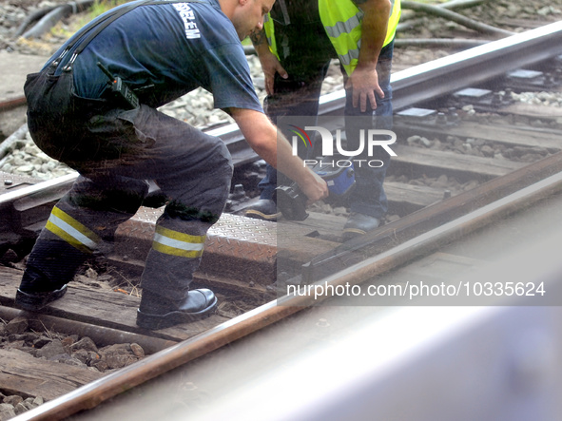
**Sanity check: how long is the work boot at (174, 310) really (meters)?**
0.30 metres or so.

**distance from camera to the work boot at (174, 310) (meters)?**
I'd say 4.00 metres.

